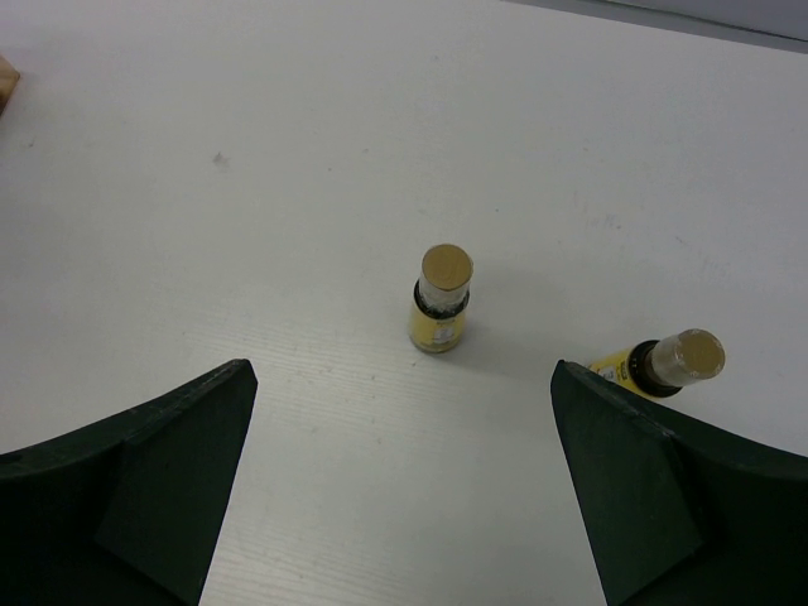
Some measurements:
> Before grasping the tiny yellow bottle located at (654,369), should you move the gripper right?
yep
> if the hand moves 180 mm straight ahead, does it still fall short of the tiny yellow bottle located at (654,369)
nope
